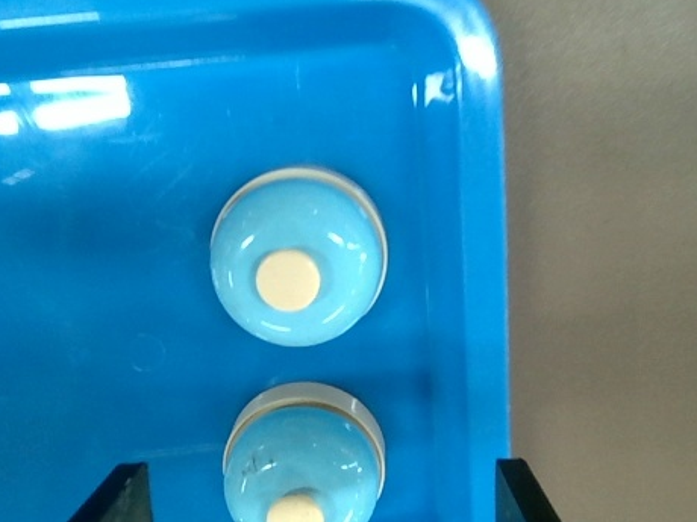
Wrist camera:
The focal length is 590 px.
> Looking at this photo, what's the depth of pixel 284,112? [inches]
8.3
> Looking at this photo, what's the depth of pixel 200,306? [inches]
9.0
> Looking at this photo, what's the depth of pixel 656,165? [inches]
8.3
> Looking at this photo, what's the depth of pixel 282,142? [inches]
8.4
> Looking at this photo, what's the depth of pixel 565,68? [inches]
8.1
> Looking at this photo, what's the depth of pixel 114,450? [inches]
9.7
